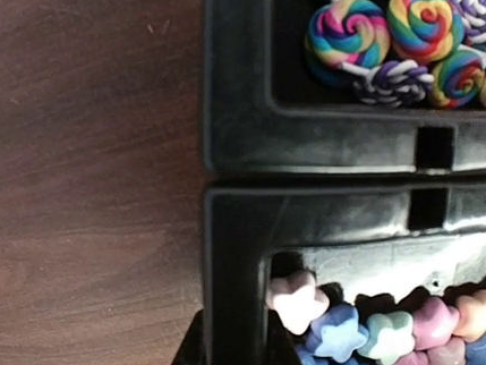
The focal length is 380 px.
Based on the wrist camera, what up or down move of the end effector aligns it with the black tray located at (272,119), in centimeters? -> 6.3 centimetres up
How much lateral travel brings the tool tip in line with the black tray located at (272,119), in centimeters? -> 0.5 centimetres to the right
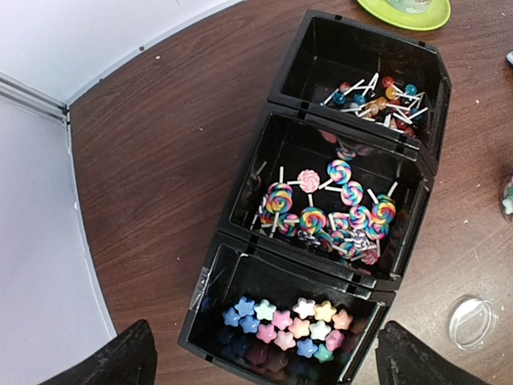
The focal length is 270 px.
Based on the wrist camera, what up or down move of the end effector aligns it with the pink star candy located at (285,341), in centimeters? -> 16.3 centimetres down
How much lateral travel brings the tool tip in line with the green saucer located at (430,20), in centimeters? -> 23.3 centimetres to the right
